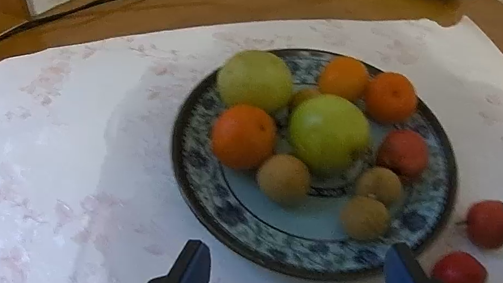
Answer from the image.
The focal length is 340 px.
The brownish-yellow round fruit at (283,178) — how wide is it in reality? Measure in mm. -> Close to 26 mm.
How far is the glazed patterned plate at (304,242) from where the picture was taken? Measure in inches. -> It's roughly 6.5 in from the lens.
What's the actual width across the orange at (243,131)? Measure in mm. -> Somewhere near 34 mm.
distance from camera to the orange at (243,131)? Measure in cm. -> Estimated at 16.7 cm.
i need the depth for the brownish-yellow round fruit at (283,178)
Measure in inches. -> Approximately 6.5 in.
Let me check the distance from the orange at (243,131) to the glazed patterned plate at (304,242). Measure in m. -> It comes to 0.064 m.
